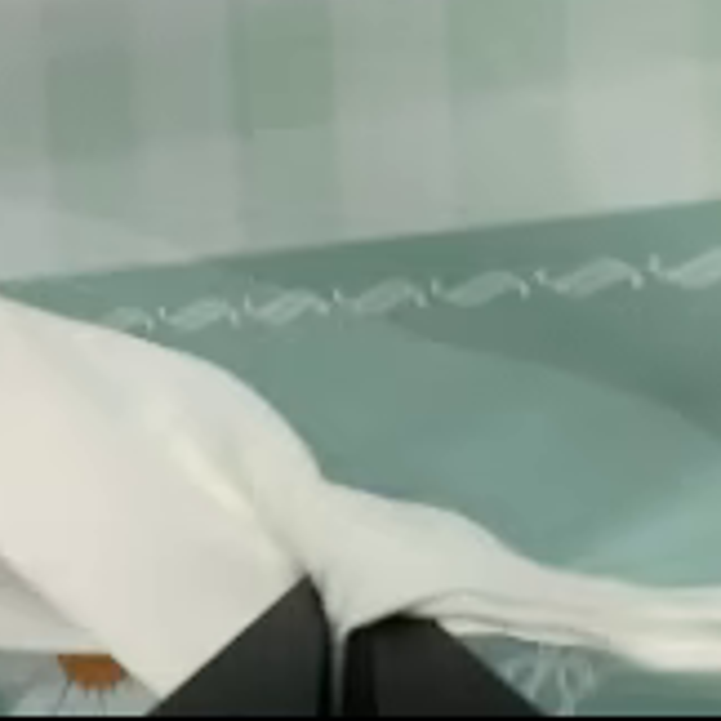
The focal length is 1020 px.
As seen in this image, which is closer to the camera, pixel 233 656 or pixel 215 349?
pixel 233 656

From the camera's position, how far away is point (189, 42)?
1.276ft

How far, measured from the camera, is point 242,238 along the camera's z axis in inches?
15.11

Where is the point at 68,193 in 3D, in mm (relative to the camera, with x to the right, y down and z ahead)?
(-116, -67, 406)

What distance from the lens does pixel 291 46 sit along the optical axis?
1.236 feet

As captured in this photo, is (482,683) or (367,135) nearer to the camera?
(482,683)

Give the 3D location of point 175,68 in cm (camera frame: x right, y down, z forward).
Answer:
(-7.0, -11.1, 39.1)

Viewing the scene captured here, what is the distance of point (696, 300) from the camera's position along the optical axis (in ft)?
1.089

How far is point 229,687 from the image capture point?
13.5cm

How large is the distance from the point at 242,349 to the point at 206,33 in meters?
0.119

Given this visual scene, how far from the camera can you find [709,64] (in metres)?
0.333

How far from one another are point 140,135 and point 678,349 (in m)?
0.215

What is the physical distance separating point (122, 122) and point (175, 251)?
5.5cm

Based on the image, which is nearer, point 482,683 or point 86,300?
point 482,683

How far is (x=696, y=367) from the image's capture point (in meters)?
0.331

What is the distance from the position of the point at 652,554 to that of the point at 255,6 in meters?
0.241

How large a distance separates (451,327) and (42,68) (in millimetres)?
196

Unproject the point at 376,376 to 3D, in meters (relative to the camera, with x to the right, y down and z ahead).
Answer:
(0.006, 0.006, 0.368)

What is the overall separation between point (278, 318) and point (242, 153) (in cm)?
6.3

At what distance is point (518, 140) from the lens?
35.2 centimetres

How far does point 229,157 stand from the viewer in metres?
0.385
